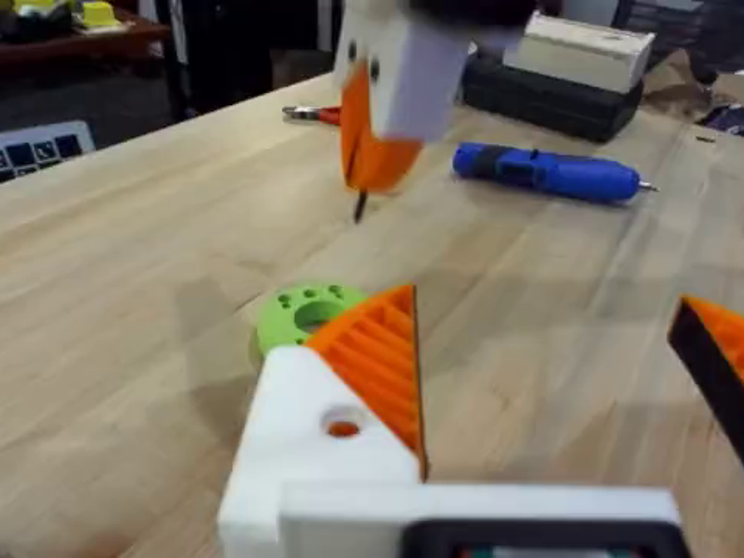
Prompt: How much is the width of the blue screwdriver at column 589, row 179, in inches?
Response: 1.6in

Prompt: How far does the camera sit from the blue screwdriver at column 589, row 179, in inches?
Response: 23.9in

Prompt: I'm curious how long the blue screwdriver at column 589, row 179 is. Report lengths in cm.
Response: 24.0cm

